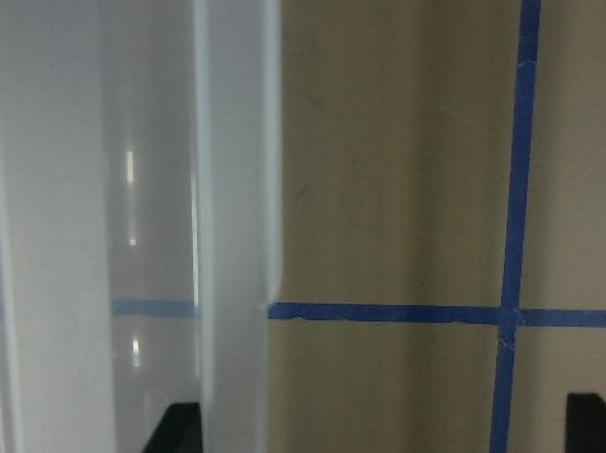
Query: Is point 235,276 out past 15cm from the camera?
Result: yes
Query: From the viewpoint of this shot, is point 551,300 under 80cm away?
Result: yes
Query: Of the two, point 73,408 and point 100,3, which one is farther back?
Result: point 73,408
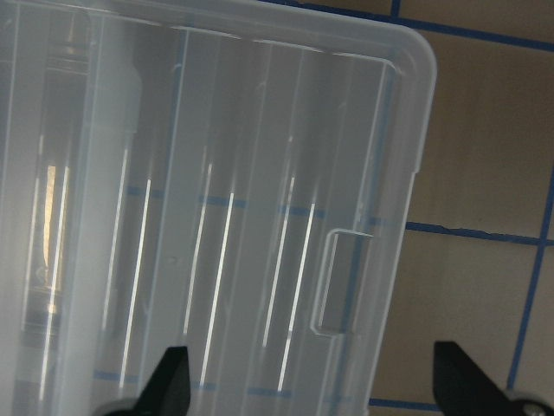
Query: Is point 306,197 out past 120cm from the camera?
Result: no
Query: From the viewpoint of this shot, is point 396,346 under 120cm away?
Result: yes
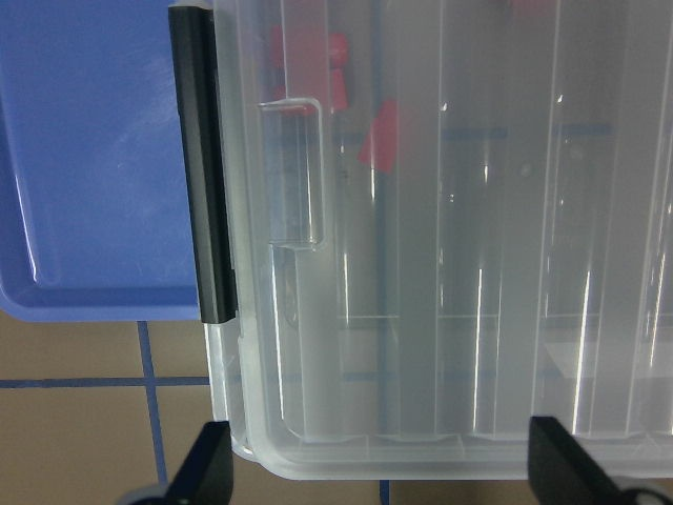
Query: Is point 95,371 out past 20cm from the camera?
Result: yes
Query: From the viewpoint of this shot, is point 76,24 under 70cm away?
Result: yes
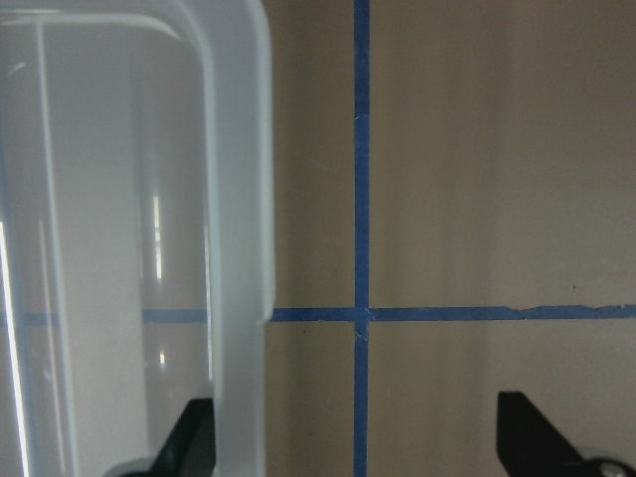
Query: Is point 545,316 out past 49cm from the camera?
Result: no
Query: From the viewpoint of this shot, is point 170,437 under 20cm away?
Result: yes
